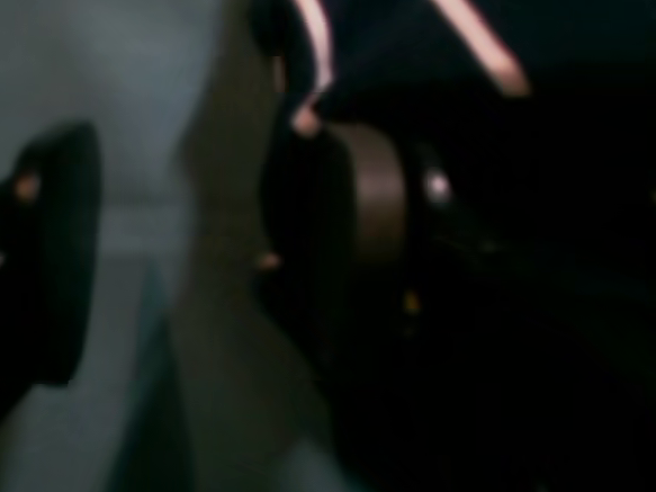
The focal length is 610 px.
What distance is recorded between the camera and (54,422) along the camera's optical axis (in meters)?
0.13

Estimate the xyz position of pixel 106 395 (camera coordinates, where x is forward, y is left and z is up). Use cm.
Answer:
(13.3, 5.0, -3.4)

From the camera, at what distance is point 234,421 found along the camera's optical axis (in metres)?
0.13

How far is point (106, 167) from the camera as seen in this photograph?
0.14 meters

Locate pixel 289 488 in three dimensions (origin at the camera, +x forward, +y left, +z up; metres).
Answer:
(0.131, 0.009, -0.051)

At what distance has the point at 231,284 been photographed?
0.14 m

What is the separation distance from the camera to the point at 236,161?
138 millimetres

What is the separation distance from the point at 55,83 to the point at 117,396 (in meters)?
0.08

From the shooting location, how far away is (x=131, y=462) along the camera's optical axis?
0.433 ft

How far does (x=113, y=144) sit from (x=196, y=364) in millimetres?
55

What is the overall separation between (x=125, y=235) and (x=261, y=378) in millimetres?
45

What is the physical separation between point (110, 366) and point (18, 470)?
3.2 cm

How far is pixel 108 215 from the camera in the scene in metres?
0.14

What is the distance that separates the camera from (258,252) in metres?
0.14

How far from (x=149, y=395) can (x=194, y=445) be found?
0.01 m

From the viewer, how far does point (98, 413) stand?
0.13 meters

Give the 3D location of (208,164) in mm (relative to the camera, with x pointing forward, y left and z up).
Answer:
(138, 28, 19)
